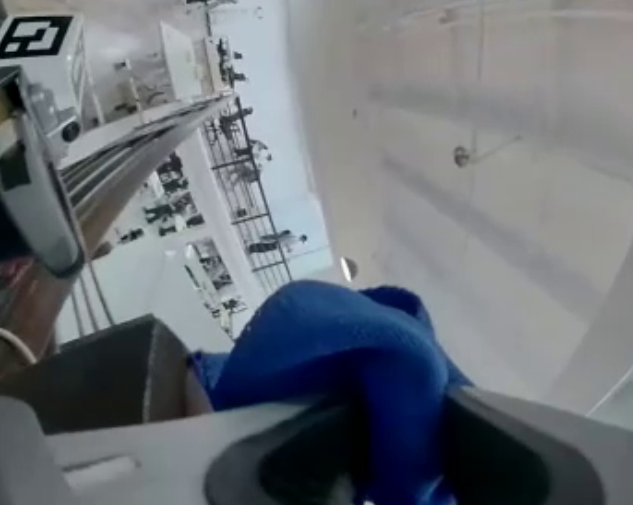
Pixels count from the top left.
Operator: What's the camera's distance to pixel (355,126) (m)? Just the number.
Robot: 5.54
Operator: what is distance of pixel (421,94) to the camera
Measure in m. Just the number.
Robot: 3.46
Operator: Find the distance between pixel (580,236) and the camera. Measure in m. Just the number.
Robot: 1.73
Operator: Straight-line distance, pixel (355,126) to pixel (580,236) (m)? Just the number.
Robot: 4.83
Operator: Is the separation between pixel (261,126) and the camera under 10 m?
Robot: yes
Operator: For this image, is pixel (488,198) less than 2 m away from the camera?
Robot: no
